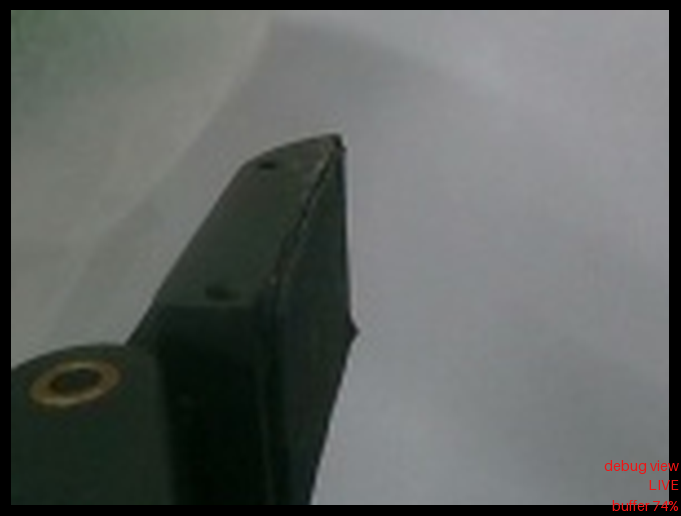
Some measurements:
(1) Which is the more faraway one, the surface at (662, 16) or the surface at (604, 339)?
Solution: My answer is the surface at (662, 16).
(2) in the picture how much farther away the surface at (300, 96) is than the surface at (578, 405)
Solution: About 4.2 centimeters.
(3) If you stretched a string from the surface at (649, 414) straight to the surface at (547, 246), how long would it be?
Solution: Around 3.3 centimeters, point to point.
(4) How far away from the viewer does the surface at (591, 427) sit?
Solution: Around 14.4 centimeters.
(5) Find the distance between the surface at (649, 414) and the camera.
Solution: The camera is 14.2 centimeters from the surface at (649, 414).
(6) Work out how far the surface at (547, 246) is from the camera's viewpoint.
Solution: Somewhere near 15.9 centimeters.
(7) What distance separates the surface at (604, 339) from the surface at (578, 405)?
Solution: roughly 1.2 centimeters
